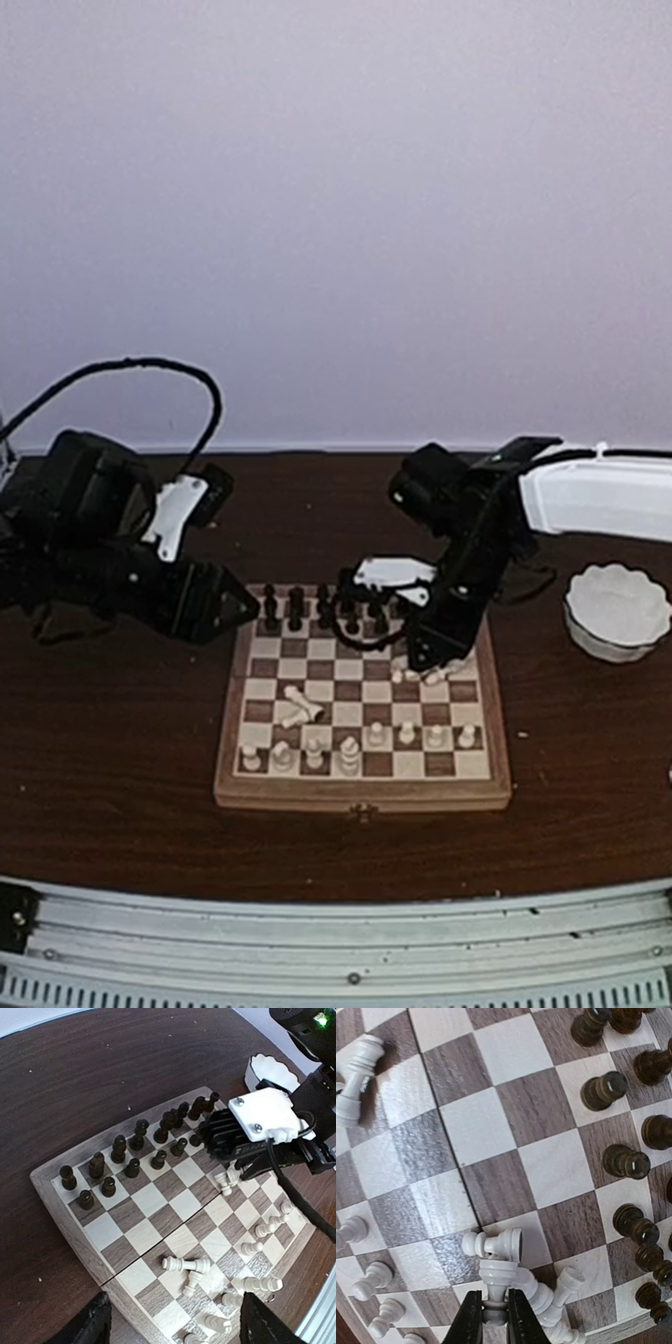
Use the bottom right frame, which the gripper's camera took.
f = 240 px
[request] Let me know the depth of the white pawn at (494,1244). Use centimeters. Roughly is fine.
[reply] 10
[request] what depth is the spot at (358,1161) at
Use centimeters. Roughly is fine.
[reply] 11
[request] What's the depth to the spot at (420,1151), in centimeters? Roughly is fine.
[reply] 11
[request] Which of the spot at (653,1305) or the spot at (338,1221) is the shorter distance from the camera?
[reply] spot at (653,1305)
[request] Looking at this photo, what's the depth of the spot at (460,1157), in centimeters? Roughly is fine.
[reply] 11
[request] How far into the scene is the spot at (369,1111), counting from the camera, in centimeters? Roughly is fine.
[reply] 11
